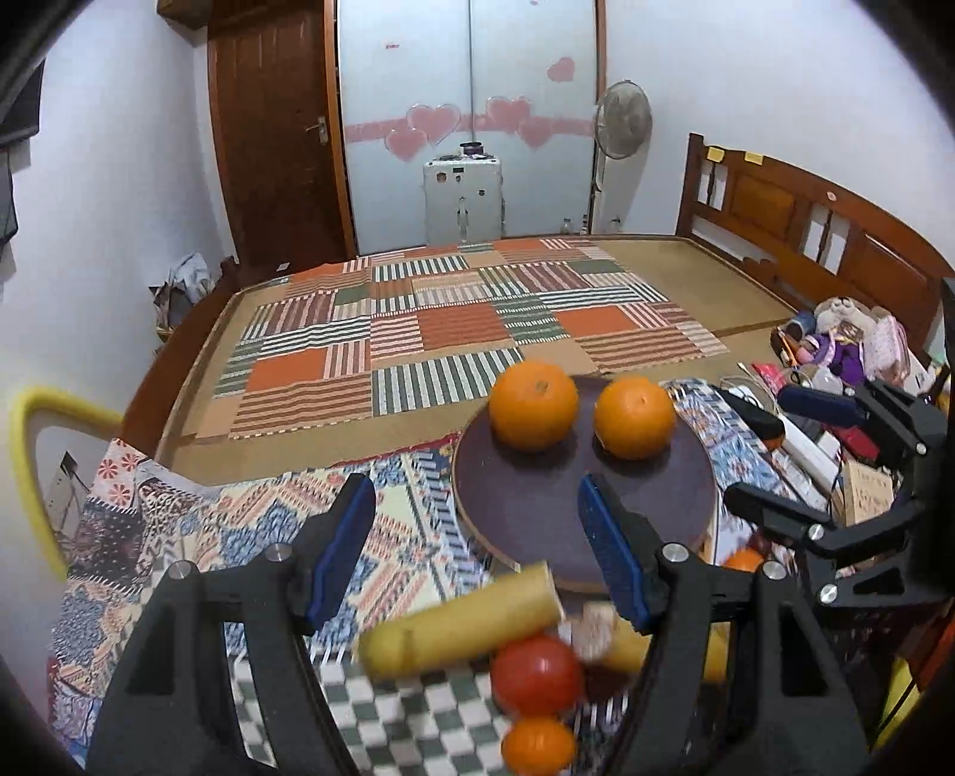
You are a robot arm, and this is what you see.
i want the dark purple plate at pixel (515, 499) where the patchwork cloth at pixel (393, 332) is. how far left/right, up/down and forward/back in camera terms? Roughly is fine.
21 cm to the left, 19 cm up and 55 cm forward
Is a gripper opening of 3 cm too small to fit around the small orange at pixel (532, 402)? (yes/no)
Yes
Work out the camera-relative left/right, up/down and forward/back move that takes the dark purple plate at pixel (515, 499) to the spot where the red tomato at pixel (535, 674) is. Roughly is fine.
0 cm to the right, 5 cm down and 12 cm back
